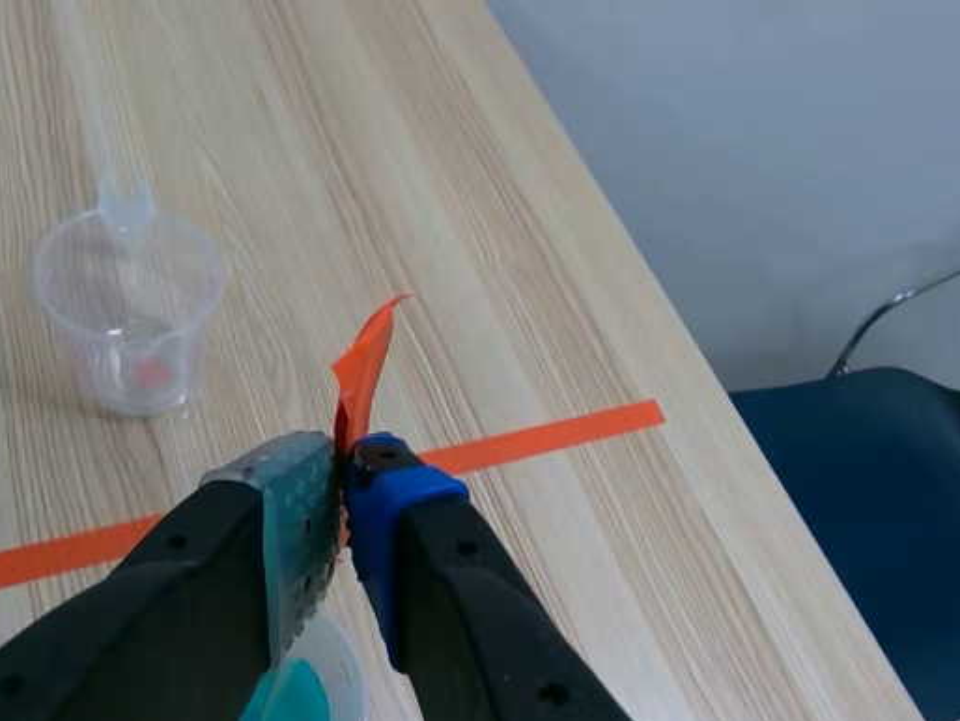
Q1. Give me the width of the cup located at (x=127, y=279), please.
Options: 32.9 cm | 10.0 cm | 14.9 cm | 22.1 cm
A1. 10.0 cm

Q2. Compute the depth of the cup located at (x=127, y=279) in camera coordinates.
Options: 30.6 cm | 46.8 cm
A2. 46.8 cm

